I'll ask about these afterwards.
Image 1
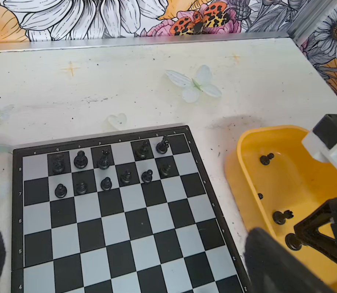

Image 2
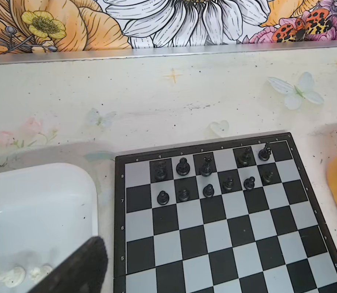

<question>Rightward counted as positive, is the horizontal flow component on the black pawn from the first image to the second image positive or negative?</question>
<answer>positive</answer>
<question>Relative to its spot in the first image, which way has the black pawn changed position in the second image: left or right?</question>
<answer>right</answer>
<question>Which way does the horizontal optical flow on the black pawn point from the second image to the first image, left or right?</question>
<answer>left</answer>
